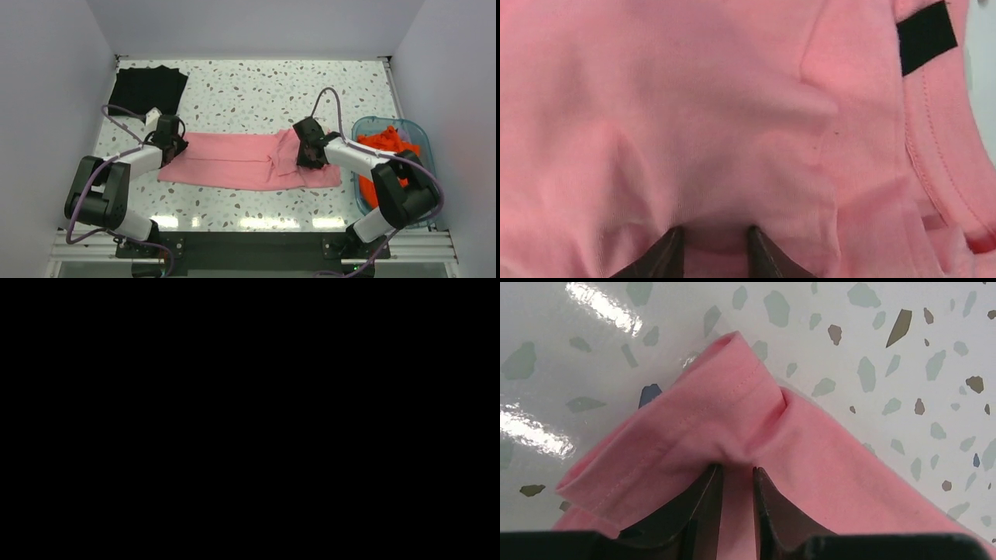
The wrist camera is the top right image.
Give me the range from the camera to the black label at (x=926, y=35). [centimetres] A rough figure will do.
12
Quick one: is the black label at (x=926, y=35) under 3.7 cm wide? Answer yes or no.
yes
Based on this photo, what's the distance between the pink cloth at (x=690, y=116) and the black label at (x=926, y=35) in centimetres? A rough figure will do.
8
